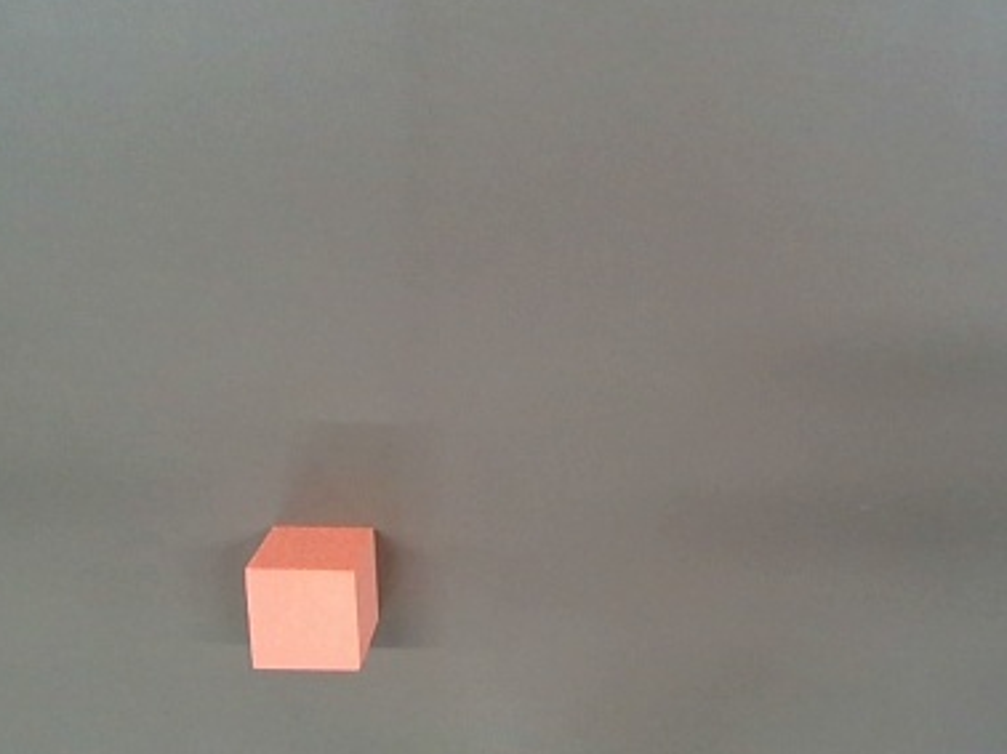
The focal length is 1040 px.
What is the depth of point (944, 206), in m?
0.565
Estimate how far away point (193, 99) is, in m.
0.536
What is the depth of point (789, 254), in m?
0.572
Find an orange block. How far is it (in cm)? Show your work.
Pixel: (310, 598)
Edge pixels: (313, 526), (313, 670)
Span in the image = 670 - 526 = 144 px
Actual span ~ 8.3 cm
Depth = focal length * actual span / span in the image = 1040 * 8.3 / 144 = 59.9 cm
